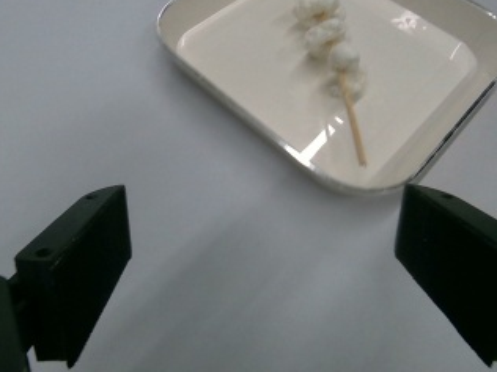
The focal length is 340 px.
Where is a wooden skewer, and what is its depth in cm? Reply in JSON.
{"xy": [345, 91], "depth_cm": 18.0}
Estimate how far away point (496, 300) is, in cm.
6.7
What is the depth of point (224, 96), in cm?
15.5
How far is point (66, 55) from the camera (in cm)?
18.7
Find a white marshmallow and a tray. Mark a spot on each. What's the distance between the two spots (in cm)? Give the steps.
White marshmallow: at (327, 33), depth: about 19.3 cm
Tray: at (436, 46), depth: about 19.8 cm
Gap in the image plane: about 6.5 cm
Depth gap = 19.8 - 19.3 = 0.5 cm
Straight-line distance = sqrt(gap in the image plane^2 + depth gap^2) = sqrt(6.5^2 + 0.5^2) = 6.5 cm
